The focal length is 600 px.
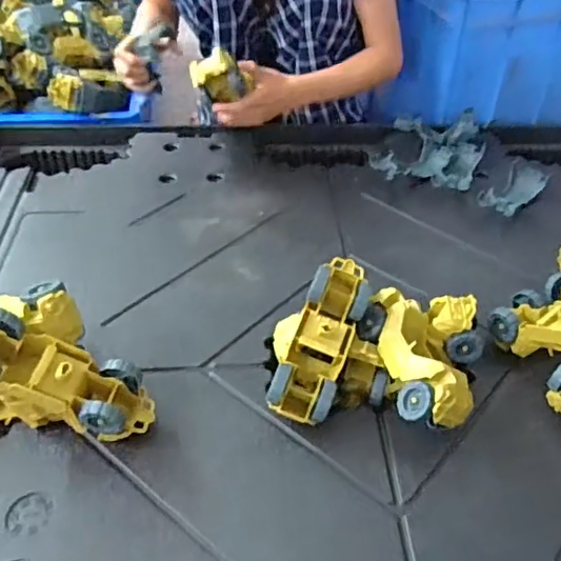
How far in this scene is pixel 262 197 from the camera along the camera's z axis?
879mm

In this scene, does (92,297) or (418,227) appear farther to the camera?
(418,227)

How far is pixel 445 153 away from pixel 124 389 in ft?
2.011

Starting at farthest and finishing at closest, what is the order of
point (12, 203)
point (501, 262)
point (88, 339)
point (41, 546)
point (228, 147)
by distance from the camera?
point (228, 147) > point (12, 203) > point (501, 262) > point (88, 339) > point (41, 546)

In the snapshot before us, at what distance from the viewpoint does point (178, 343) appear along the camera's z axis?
2.179ft

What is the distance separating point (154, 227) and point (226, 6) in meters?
0.357

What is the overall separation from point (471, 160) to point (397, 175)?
0.417 feet

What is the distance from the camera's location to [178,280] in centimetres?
74.1

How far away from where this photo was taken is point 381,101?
1.216 m

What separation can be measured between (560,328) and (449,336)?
112 mm

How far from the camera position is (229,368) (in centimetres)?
64.1

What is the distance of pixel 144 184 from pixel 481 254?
48.6 centimetres

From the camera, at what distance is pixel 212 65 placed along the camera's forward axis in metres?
0.792

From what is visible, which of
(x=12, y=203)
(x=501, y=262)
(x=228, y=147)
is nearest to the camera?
(x=501, y=262)

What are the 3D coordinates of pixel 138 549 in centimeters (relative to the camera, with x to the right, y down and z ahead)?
(-11.6, 22.3, 49.9)

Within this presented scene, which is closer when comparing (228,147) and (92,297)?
(92,297)

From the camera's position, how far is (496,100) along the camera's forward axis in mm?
1009

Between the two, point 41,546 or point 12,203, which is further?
point 12,203

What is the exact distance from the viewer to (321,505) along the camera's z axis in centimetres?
52.9

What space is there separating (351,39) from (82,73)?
0.439 metres

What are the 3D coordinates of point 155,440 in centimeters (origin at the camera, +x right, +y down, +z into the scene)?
(-11.6, 15.1, 57.0)

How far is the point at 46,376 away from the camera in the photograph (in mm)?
535

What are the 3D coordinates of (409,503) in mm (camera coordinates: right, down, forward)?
(118, 203, 527)
